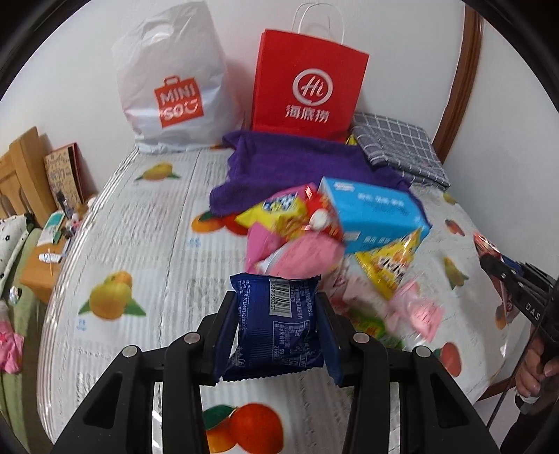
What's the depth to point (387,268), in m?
The camera is 0.230 m from point (387,268).
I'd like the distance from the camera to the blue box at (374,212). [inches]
Roughly 9.5 in from the viewpoint.
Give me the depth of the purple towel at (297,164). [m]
0.402 m, roughly.
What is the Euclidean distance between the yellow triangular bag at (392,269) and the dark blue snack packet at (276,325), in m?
Estimated: 0.189 m.
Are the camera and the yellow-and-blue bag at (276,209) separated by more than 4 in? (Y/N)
Y
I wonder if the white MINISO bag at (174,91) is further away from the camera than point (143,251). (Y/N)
Y
